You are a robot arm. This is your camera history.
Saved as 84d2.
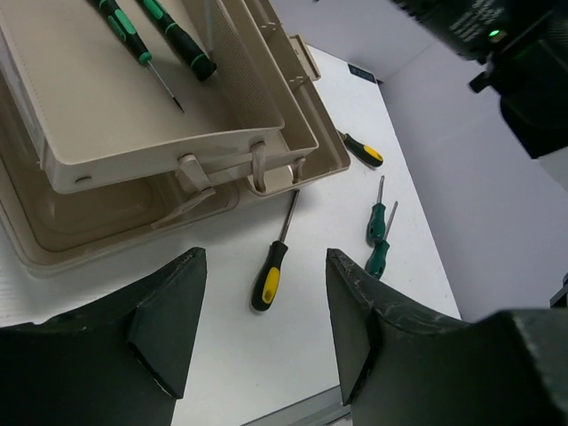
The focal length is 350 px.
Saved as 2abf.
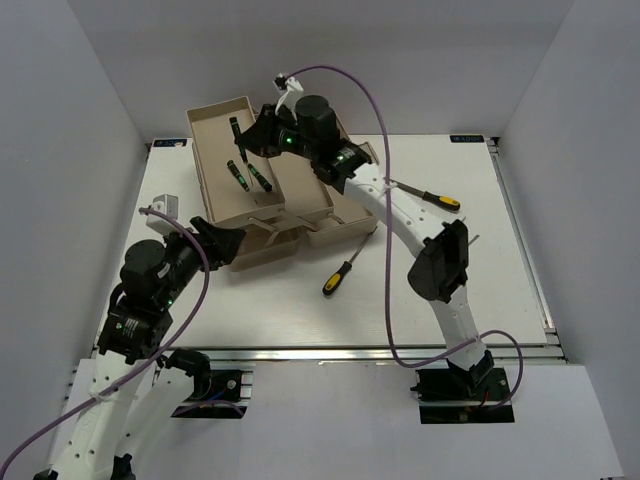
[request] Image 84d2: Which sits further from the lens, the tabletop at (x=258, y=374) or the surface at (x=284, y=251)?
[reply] The surface at (x=284, y=251)
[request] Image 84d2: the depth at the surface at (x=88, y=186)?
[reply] 21.1 centimetres
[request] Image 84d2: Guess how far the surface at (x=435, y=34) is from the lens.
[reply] 22.5 centimetres
